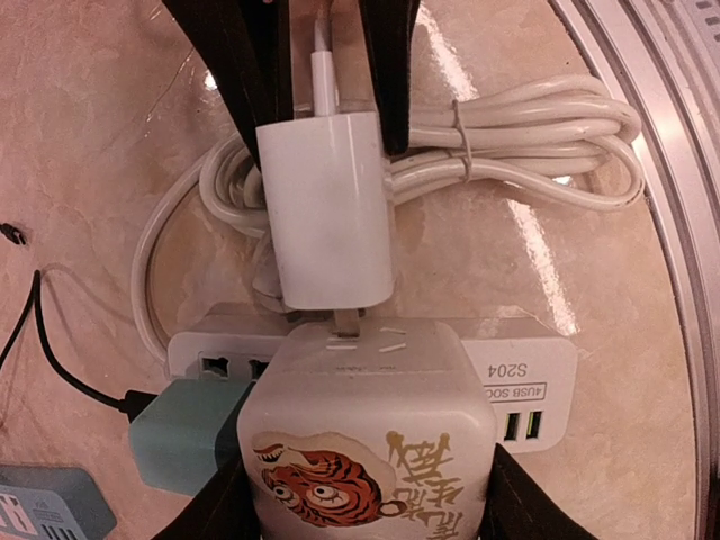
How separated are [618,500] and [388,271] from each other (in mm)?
212

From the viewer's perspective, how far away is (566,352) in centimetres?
13.2

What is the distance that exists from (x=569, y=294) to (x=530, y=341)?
1.74 inches

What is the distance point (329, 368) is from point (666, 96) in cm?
20.2

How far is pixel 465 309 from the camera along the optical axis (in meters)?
0.163

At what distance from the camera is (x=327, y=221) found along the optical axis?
82 millimetres

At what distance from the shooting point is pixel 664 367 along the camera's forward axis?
16.1cm

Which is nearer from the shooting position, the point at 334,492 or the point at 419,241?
the point at 334,492

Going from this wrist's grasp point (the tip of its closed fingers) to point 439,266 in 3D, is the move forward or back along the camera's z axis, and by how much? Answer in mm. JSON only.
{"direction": "forward", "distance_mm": 68}

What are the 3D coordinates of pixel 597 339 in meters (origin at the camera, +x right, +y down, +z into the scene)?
(0.110, 0.032, 0.161)

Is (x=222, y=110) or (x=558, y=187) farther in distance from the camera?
(x=222, y=110)

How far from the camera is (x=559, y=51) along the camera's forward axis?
0.483 ft

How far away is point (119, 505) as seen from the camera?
0.620ft

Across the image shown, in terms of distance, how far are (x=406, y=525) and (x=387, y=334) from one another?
5.3cm

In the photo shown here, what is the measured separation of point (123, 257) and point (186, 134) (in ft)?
0.218

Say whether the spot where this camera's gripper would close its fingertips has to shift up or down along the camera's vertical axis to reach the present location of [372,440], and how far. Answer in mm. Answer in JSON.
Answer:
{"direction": "up", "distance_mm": 17}

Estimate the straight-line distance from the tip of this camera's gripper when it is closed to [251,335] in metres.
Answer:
0.066

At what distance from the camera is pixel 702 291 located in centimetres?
15.5

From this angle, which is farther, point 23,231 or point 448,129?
point 23,231

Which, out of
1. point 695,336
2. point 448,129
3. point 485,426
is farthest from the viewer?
point 695,336

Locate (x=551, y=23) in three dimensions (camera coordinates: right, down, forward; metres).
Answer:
(0.089, -0.116, 0.146)

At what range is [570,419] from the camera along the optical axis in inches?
6.55

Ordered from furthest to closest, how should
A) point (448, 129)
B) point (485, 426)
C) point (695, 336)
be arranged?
point (695, 336) > point (448, 129) > point (485, 426)

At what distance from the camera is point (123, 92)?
0.160 metres

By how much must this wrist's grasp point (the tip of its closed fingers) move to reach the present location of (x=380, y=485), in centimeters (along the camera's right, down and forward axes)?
(0.3, -0.5, -1.8)

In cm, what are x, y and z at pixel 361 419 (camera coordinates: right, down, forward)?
(0.0, 2.9, 7.5)

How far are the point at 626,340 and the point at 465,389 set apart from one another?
134 millimetres
